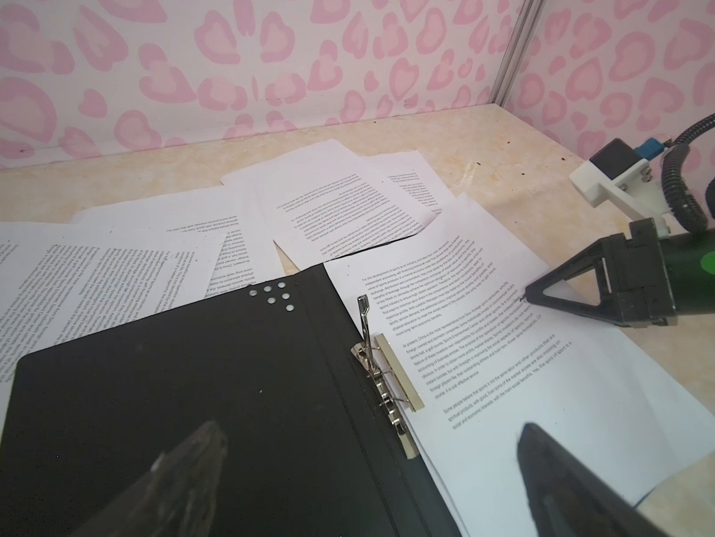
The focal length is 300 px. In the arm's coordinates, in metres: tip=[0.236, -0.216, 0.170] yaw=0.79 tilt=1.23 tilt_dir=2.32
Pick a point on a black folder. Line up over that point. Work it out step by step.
Black folder: at (246, 362)
Where the gripper would land: (338, 514)
Error right in the image ≈ -0.088 m
Error up in the image ≈ 0.102 m
Image right, in the arm's axes = (cos(yaw), sin(yaw)) = (cos(0.79), sin(0.79)) = (0.704, 0.710)
Image up, in the arm's axes = (-sin(yaw), cos(yaw)) = (-0.710, 0.704)
Move = error right × image right + error up × image up = -0.088 × (0.704, 0.710) + 0.102 × (-0.710, 0.704) = (-0.134, 0.009) m
Goal = tip + move = (0.236, -0.216) + (-0.134, 0.009) = (0.102, -0.207) m
Length of the move = √((-0.134)² + 0.009²) = 0.134 m
Already lined up (within 0.02 m)? 0.134 ≥ 0.02, so no
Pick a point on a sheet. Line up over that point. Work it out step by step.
Sheet: at (505, 362)
Where the gripper would land: (338, 514)
Error right in the image ≈ 0.157 m
Error up in the image ≈ 0.112 m
Image right, in the arm's axes = (cos(yaw), sin(yaw)) = (cos(0.79), sin(0.79)) = (0.704, 0.710)
Image up, in the arm's axes = (-sin(yaw), cos(yaw)) = (-0.710, 0.704)
Move = error right × image right + error up × image up = 0.157 × (0.704, 0.710) + 0.112 × (-0.710, 0.704) = (0.031, 0.190) m
Goal = tip + move = (0.236, -0.216) + (0.031, 0.190) = (0.267, -0.026) m
Length of the move = √(0.031² + 0.190²) = 0.193 m
Already lined up (within 0.02 m)? 0.193 ≥ 0.02, so no
